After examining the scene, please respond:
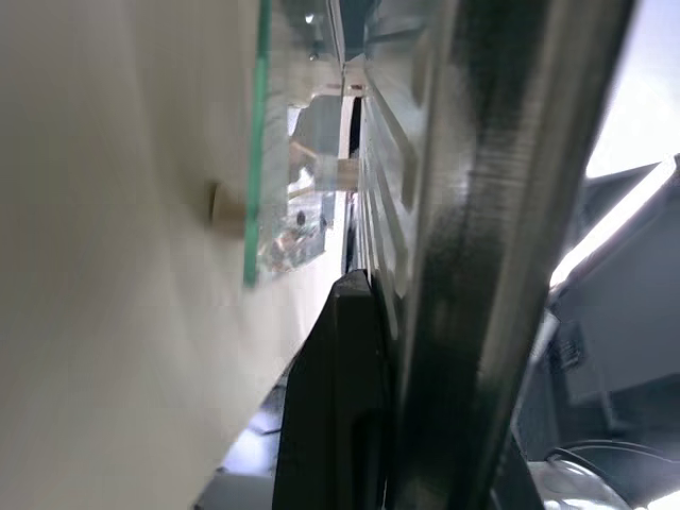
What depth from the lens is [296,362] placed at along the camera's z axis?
66 millimetres

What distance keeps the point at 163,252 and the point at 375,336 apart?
0.273 feet

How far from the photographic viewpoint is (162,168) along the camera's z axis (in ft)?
0.385

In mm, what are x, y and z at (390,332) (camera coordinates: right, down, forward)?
(7, 11, 62)

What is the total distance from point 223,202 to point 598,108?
0.129 m

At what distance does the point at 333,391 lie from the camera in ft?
0.199

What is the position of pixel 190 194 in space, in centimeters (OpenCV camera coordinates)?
(-4.8, -2.0, 13.4)

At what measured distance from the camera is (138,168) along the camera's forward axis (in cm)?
10.7

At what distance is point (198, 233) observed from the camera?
0.464 ft

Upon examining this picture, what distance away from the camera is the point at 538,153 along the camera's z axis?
0.045m

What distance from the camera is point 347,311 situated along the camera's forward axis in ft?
0.231

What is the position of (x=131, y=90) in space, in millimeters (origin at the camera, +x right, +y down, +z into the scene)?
(-51, -40, 101)

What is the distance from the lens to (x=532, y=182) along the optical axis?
0.152 feet

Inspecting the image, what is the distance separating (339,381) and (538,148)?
40mm

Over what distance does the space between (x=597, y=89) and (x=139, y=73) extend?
0.332ft

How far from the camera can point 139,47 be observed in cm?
10.2
